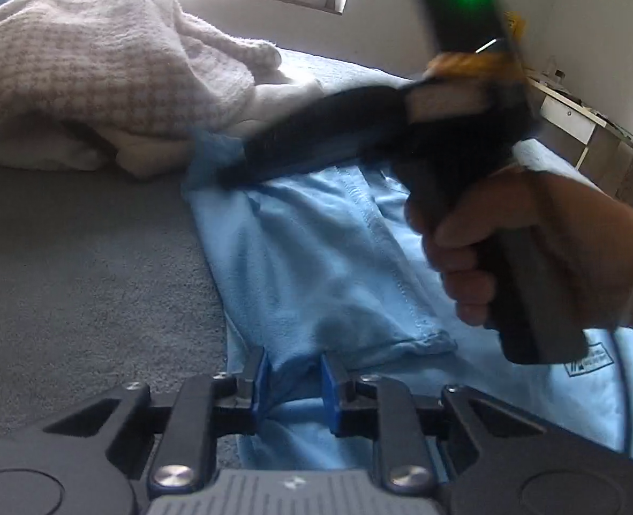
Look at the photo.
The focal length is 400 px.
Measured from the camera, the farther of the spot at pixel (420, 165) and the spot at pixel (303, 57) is the spot at pixel (303, 57).
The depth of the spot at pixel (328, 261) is 8.1 in.
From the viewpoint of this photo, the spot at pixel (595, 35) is 57.5 in away.
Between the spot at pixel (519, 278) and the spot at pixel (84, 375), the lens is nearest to the spot at pixel (84, 375).
